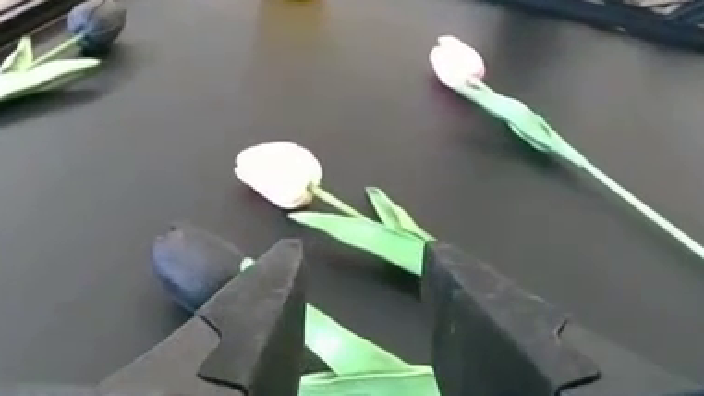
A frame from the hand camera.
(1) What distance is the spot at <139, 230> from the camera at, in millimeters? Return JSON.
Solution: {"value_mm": 304}
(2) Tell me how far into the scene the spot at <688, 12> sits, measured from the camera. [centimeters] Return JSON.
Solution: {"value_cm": 58}
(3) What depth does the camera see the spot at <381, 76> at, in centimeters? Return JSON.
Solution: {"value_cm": 46}
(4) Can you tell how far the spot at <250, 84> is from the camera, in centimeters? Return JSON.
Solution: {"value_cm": 42}
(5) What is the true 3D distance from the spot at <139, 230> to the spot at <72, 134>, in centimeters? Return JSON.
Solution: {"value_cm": 10}
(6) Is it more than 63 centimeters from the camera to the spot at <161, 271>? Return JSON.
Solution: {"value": false}
